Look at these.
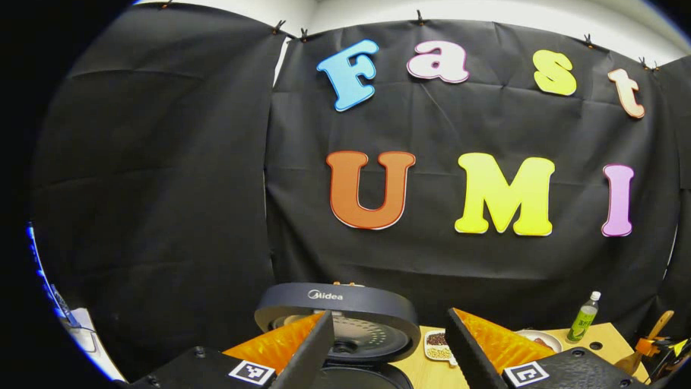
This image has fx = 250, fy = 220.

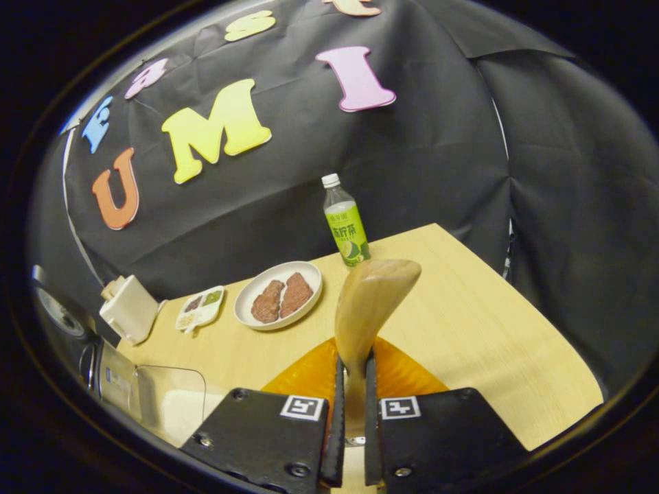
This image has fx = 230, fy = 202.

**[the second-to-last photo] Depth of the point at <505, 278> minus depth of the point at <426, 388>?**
26.3cm, approximately.

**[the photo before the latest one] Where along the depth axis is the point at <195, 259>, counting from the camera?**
Somewhere near 67.0cm.

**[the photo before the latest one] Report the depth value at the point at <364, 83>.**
The camera is 82.7cm from the point at <364, 83>.

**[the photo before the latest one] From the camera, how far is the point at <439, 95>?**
71.4cm, roughly.

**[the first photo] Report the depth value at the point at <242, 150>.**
It's about 83.1cm away.

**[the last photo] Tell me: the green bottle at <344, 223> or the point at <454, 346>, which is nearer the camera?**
The point at <454, 346>, it seems.

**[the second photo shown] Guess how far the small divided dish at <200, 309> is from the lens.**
Looks like 47.5cm.

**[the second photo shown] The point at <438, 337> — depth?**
I'd estimate 22.8cm.

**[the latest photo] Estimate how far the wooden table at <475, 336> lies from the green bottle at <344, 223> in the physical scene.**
Around 28.9cm, point to point.

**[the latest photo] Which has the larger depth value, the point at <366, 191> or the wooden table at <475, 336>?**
It's the point at <366, 191>.

